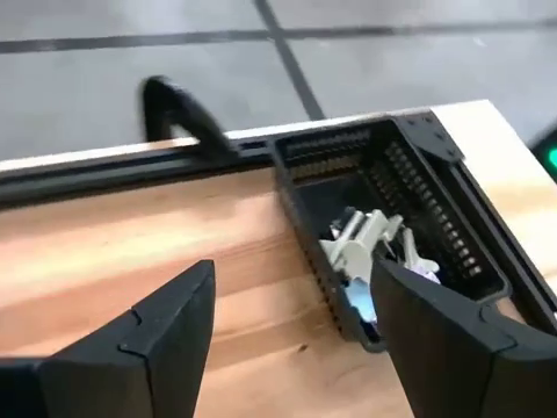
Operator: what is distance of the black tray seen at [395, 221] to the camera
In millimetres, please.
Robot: Maybe 277 millimetres.
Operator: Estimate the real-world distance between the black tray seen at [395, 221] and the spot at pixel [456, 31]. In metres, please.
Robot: About 2.456 metres.
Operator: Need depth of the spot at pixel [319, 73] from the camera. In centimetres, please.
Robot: Estimated at 176.3 centimetres.
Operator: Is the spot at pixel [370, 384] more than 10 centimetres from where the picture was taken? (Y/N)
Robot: Y.
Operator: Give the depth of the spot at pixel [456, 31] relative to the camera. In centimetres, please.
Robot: It's 226.5 centimetres away.
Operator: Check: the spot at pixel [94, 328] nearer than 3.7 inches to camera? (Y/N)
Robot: N.
